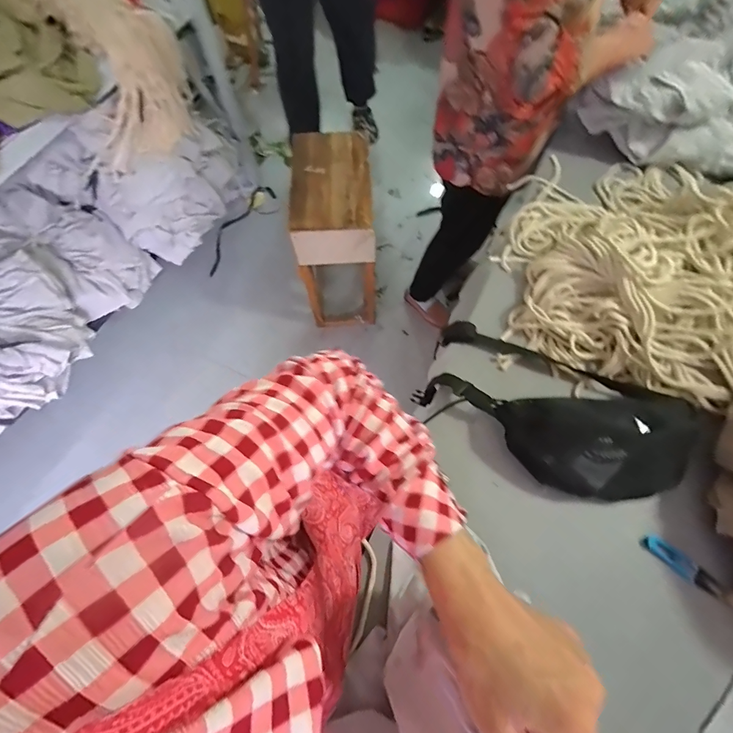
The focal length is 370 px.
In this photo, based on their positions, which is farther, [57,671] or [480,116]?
[480,116]

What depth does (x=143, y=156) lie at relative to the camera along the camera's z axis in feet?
3.935

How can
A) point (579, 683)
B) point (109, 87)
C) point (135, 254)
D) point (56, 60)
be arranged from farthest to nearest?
point (135, 254) → point (109, 87) → point (56, 60) → point (579, 683)

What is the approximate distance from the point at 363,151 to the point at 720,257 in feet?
2.922

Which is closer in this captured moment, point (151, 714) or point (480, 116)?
point (151, 714)

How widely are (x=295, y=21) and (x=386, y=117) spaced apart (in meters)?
0.658

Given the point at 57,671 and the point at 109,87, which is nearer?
the point at 57,671

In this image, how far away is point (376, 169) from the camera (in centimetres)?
211.9

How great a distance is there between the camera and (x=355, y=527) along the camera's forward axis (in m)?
0.481

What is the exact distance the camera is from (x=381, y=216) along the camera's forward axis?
166.7 centimetres

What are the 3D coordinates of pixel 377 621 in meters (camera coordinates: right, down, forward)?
(0.014, 0.331, 0.485)

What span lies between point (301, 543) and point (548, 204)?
0.734 meters

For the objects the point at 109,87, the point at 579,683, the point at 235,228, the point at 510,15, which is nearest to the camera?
the point at 579,683

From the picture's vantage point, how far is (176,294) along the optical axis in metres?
1.574

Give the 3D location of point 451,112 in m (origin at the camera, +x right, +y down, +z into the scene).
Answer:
(0.173, -0.521, 0.766)

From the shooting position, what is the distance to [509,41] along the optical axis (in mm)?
532

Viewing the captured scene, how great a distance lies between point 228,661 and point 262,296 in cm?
161.9

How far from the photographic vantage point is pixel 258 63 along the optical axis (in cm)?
195.6

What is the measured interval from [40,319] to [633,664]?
155.6cm

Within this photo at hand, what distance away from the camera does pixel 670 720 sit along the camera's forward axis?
45.1cm

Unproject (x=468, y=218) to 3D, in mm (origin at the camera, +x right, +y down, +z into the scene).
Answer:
(300, -437, 1103)

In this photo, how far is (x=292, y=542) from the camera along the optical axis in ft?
1.046

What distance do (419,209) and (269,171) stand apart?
755 millimetres
